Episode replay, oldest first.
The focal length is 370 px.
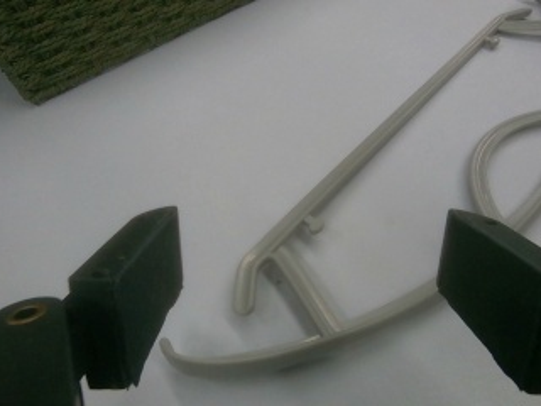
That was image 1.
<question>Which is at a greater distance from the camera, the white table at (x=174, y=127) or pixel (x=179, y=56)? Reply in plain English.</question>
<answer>In terms of distance to the camera, between the white table at (x=174, y=127) and pixel (x=179, y=56) the larger belongs to pixel (x=179, y=56).</answer>
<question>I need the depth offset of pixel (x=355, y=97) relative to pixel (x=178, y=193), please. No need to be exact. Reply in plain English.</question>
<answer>From the camera, pixel (x=355, y=97) is more distant than pixel (x=178, y=193) by 4 cm.</answer>
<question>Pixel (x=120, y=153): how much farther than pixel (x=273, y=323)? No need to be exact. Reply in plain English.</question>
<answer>The difference in camera distance, pixel (x=120, y=153) minus pixel (x=273, y=323), is 8 cm.</answer>
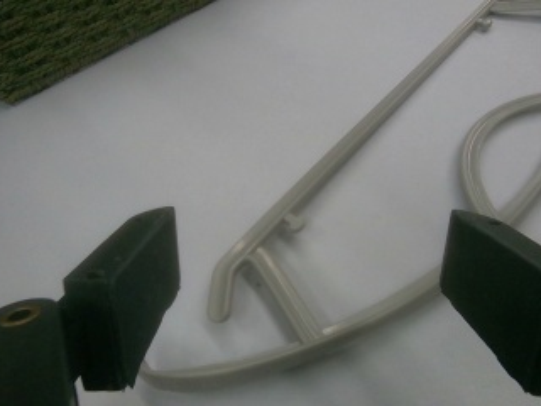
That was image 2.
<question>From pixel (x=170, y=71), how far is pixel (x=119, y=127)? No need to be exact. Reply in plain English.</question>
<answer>The vector from pixel (x=170, y=71) to pixel (x=119, y=127) has a length of 7 cm.</answer>
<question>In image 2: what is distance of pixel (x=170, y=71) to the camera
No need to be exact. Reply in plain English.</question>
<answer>The scene depth at pixel (x=170, y=71) is 29 cm.</answer>
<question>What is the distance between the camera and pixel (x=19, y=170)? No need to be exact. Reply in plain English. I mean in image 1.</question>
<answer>The estimated depth of pixel (x=19, y=170) from the camera is 26 cm.</answer>
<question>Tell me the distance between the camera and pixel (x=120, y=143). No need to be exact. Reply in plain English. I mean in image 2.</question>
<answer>The scene depth at pixel (x=120, y=143) is 25 cm.</answer>
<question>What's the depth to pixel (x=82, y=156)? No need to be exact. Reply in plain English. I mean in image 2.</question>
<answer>Measured from the camera, pixel (x=82, y=156) is 25 cm away.</answer>
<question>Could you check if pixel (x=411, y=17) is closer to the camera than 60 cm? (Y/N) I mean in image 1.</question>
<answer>Y.</answer>
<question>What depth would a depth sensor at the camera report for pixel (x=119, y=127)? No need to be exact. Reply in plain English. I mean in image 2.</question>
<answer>From where the picture was taken, pixel (x=119, y=127) is about 26 cm away.</answer>
